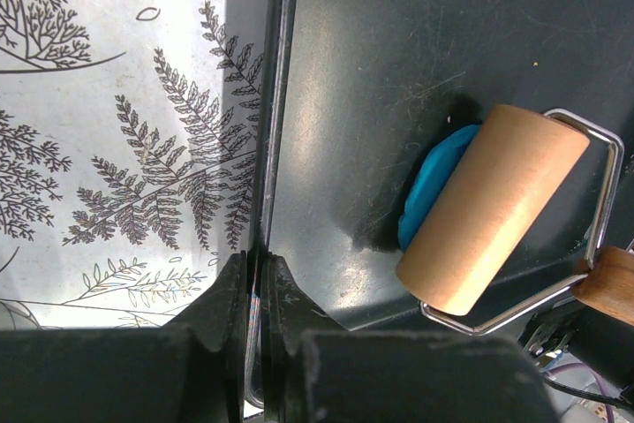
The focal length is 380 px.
Question: Estimate the left/right move needed to align the gripper with the roller handle located at x=607, y=289.
Answer: Right 18 centimetres

